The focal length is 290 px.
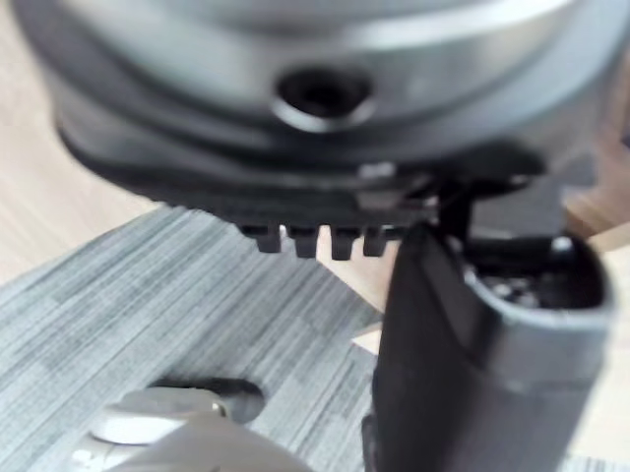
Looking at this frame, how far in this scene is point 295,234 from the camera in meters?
0.12

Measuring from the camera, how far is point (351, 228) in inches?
4.25

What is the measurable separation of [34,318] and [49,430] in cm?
17.9

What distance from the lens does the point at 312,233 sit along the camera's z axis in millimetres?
115

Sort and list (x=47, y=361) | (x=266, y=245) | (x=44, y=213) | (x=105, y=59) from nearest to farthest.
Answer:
(x=105, y=59), (x=266, y=245), (x=44, y=213), (x=47, y=361)

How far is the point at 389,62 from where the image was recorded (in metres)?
0.05

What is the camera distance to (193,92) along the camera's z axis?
5.1 centimetres

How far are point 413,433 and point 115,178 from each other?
0.275 feet

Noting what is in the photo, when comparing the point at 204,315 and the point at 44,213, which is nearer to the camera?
the point at 44,213

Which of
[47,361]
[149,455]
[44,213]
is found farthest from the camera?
[47,361]

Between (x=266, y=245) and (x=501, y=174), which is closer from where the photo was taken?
(x=501, y=174)

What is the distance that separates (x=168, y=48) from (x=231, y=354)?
552 mm

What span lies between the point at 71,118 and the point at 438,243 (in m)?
0.07

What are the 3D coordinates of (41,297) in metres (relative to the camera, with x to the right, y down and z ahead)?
(-0.483, 0.071, 0.494)

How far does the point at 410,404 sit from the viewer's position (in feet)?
0.22

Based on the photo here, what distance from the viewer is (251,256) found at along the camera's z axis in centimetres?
60.4

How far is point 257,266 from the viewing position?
23.59 inches

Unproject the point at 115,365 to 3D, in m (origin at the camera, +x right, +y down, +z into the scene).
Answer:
(-0.351, 0.183, 0.488)

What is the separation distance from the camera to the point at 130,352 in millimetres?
498

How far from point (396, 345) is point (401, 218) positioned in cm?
3.1

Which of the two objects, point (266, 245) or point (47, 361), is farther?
point (47, 361)

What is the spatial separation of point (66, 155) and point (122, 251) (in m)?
0.23

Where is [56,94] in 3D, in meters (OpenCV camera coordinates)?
(-0.047, -0.028, 0.050)
